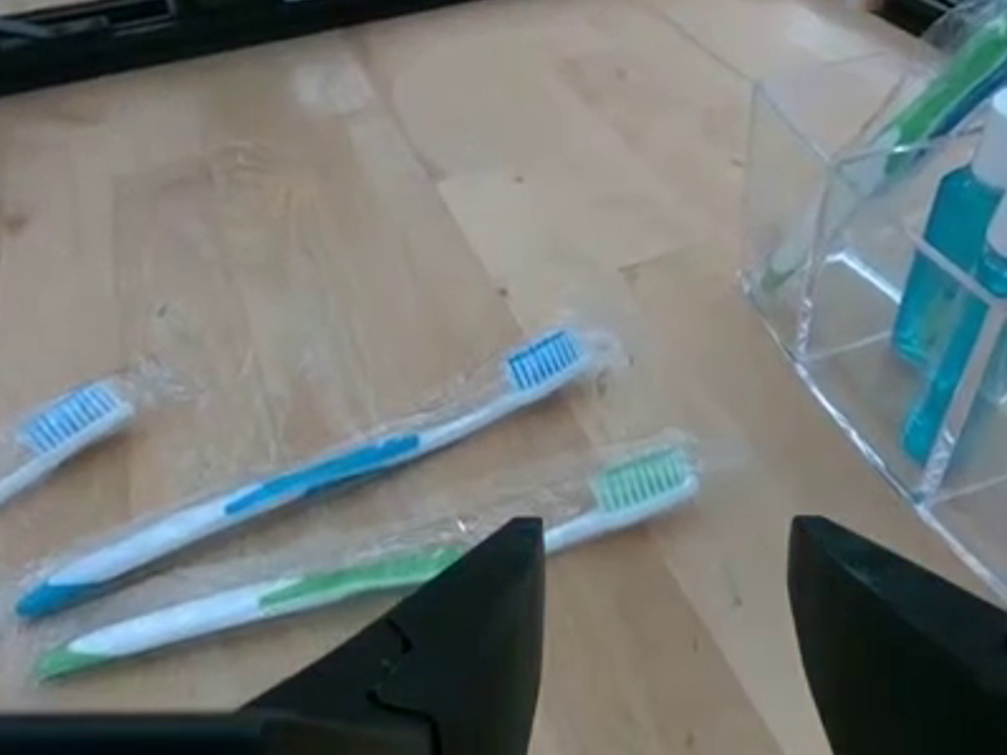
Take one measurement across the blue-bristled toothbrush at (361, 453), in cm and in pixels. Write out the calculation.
True size ≈ 18.6 cm
Edges: (21, 615), (591, 344)
Size in the image = √((591 - 21)² + (615 - 344)²) = 631 px
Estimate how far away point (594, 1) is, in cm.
52.8
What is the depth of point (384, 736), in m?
0.049
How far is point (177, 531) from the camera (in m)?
0.235
